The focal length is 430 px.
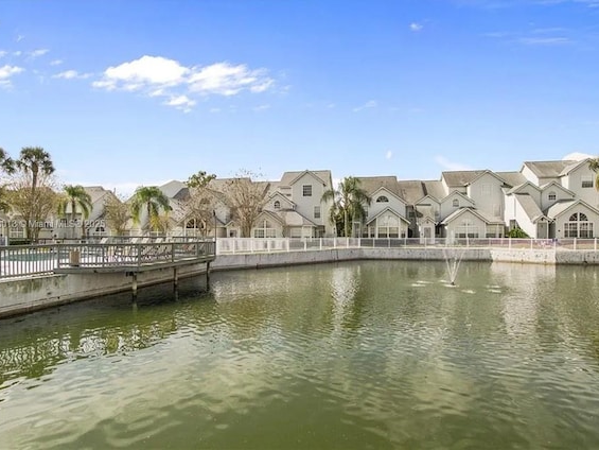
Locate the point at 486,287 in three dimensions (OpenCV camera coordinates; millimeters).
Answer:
(10728, 3567, 24311)

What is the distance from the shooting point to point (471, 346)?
12.5 meters

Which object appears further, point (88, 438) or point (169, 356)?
point (169, 356)

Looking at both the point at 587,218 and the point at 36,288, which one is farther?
the point at 587,218

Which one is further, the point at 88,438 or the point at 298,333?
the point at 298,333

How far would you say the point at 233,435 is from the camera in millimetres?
7386

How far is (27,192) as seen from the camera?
41.5m

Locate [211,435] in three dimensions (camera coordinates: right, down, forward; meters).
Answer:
(-1.52, 3.64, 7.39)

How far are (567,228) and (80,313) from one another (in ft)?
162

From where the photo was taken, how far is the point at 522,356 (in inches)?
457

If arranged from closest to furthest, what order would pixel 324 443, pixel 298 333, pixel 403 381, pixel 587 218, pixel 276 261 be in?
pixel 324 443 < pixel 403 381 < pixel 298 333 < pixel 276 261 < pixel 587 218

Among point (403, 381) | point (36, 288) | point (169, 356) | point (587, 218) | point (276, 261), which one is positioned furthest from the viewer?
point (587, 218)

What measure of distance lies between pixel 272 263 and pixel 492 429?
28678 mm

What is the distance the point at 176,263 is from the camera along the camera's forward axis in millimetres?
22672

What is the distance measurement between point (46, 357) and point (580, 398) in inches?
519

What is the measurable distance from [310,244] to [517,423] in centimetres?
3273

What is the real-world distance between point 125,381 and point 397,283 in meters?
18.8

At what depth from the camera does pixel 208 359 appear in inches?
453

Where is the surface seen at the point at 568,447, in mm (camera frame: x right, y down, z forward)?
(4413, 3640, 6908)

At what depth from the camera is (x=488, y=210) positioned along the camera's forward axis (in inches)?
2147

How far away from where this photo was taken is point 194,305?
1952 cm

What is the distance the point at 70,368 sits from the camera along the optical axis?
35.7 ft

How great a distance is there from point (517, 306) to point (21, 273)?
20.6 meters
